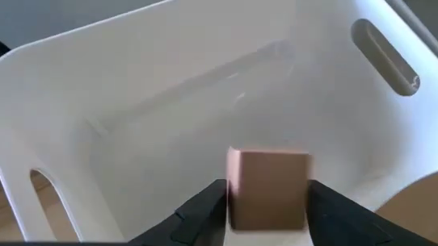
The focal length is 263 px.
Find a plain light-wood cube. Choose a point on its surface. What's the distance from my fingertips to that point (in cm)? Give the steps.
Where the fingertips would meet: pixel (270, 193), depth ≈ 11.0 cm
Plain light-wood cube: pixel (267, 198), depth ≈ 9.1 cm
Ahead = object depth - fingertip depth = 9.1 - 11.0 = -1.9 cm
Right of the fingertips ≈ -0.2 cm
Down from the fingertips ≈ -0.1 cm
Straight-line distance = √(ahead² + right² + down²) = √((-1.9)² + (-0.2)² + (-0.1)²) = 1.9 cm
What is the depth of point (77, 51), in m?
0.12
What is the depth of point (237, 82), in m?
0.21
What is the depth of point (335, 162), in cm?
19.8
